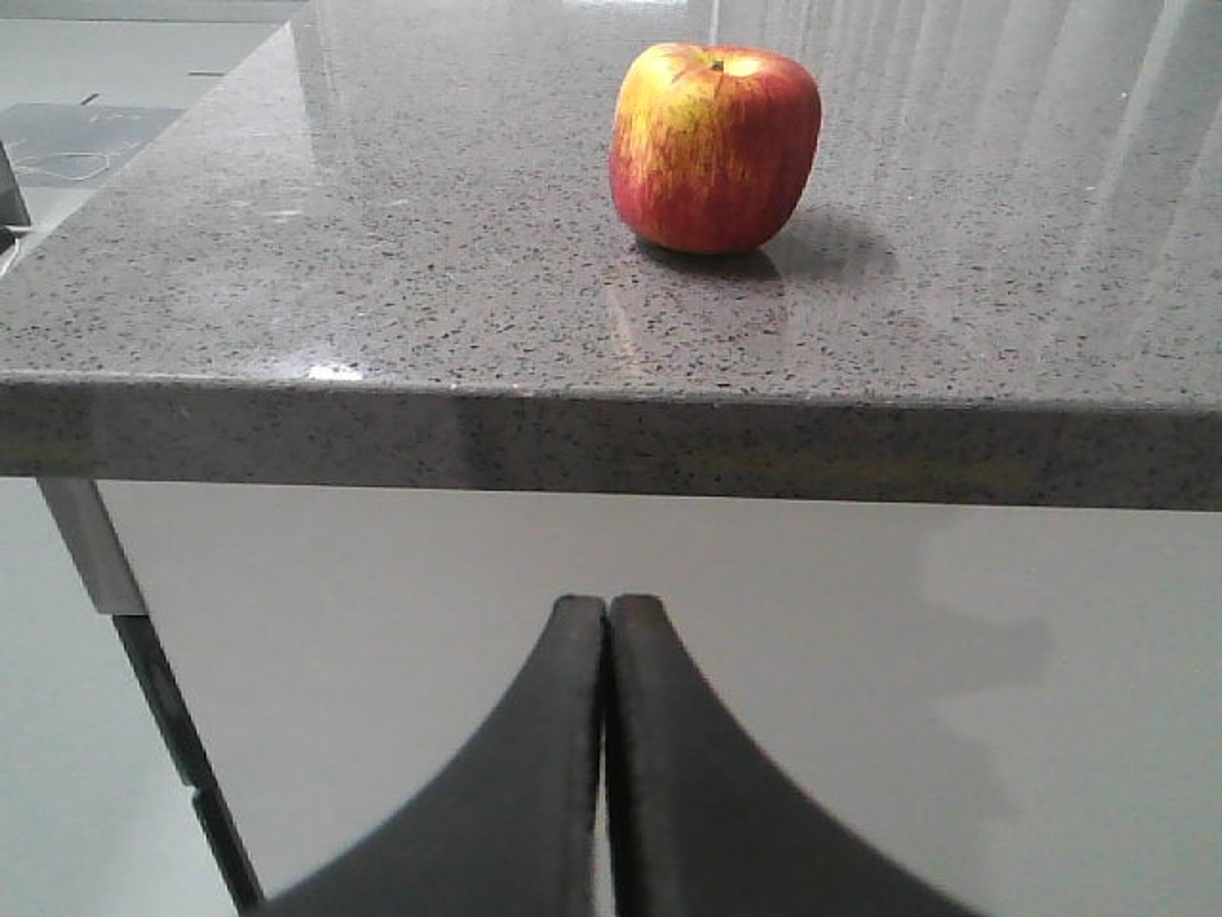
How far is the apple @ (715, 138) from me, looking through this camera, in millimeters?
Depth: 299 mm.
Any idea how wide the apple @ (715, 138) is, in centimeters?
About 6.8 cm, judging by the image.
